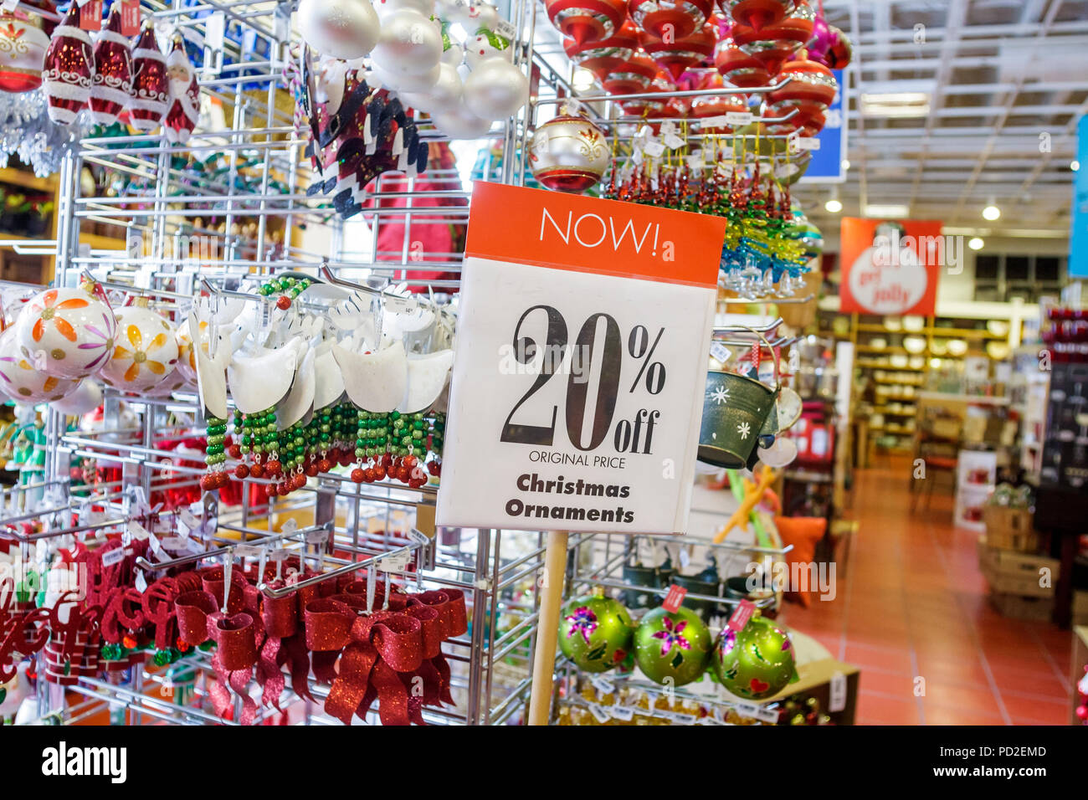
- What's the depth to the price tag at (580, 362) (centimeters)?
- around 77.2 cm
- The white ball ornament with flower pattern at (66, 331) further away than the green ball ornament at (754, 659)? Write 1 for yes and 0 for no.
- 0
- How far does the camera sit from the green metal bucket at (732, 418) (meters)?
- around 0.951 m
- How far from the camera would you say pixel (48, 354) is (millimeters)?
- around 865 mm
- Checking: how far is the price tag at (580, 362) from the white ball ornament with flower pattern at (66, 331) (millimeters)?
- around 430 mm
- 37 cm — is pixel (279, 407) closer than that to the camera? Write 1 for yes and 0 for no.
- 0
